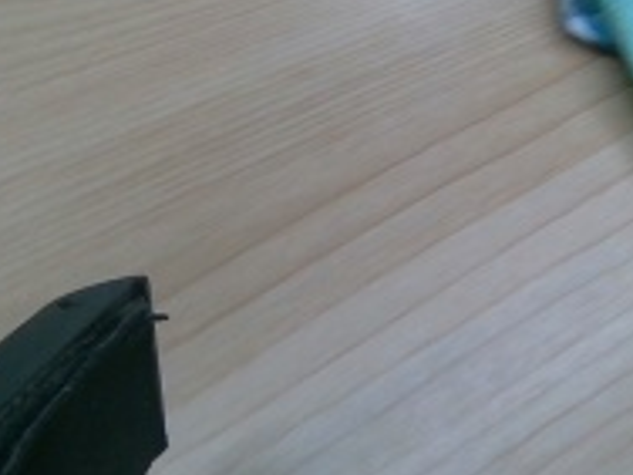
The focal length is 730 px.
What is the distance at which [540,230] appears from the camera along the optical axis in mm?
151

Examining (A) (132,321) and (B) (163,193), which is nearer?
(A) (132,321)

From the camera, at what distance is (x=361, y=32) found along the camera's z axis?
18.2 centimetres

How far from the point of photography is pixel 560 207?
0.153 m

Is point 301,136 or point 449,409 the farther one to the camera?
point 301,136

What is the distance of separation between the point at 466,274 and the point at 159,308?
6.2 cm

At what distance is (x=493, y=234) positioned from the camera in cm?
15.1

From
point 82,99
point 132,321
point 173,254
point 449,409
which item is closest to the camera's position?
point 132,321

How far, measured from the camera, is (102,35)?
0.187 meters

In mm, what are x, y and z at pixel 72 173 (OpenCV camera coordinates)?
(-53, -14, 166)

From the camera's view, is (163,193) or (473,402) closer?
(473,402)

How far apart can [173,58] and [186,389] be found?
83 millimetres

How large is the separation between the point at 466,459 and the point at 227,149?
0.085 metres

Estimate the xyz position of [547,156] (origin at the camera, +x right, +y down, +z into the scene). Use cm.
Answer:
(5.2, -1.8, 16.0)

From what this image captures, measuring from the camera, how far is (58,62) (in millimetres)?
183

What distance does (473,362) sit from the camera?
138 millimetres

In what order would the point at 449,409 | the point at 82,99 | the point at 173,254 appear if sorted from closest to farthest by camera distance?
1. the point at 449,409
2. the point at 173,254
3. the point at 82,99

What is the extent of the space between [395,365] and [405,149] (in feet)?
0.167

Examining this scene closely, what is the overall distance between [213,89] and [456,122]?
5.7 centimetres

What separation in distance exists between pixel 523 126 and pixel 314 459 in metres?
0.088

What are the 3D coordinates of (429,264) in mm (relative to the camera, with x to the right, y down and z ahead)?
(24, 6, 149)

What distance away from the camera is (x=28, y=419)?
6.8 cm

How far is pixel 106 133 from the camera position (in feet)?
0.562
